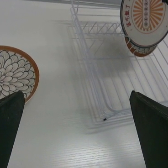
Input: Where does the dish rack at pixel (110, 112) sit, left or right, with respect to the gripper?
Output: right
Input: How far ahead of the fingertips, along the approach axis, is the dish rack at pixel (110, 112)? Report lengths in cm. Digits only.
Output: 15.4
